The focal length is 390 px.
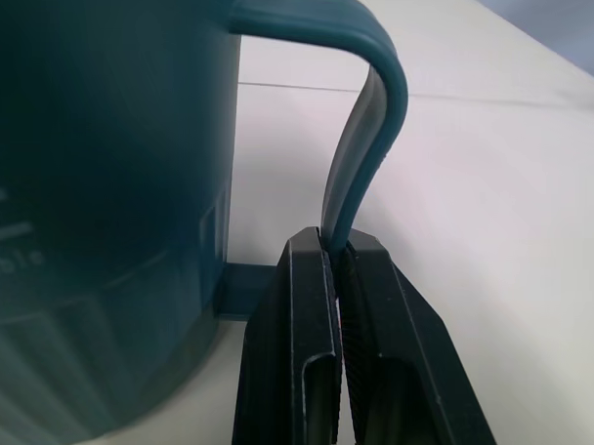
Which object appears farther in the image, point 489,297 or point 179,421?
point 489,297

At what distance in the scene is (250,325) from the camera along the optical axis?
0.214ft

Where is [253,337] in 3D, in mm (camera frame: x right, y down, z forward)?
(-7, 19, 63)

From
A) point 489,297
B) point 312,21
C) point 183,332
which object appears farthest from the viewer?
point 489,297

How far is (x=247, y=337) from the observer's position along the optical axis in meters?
0.063

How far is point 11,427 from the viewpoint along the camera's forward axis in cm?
7.7

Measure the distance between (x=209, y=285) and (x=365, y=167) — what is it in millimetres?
46

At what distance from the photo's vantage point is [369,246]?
0.076 meters

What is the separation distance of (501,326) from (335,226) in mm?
88

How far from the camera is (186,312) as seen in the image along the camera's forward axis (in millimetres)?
80

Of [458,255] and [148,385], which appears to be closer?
[148,385]

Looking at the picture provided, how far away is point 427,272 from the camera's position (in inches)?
5.56

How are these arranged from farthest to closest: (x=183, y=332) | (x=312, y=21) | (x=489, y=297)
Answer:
(x=489, y=297), (x=183, y=332), (x=312, y=21)

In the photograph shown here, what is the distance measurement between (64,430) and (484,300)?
0.425 feet

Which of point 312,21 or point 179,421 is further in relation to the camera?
point 179,421

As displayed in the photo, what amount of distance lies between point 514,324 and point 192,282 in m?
0.111

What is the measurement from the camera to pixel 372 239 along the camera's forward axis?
78mm

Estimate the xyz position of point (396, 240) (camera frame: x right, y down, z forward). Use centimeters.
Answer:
(3.8, 0.7, 15.0)

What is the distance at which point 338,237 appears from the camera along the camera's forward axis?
7.6 cm

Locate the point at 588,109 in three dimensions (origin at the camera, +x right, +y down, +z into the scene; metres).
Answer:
(0.209, -0.081, 0.280)

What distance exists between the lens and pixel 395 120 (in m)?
0.061

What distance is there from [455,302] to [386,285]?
79mm
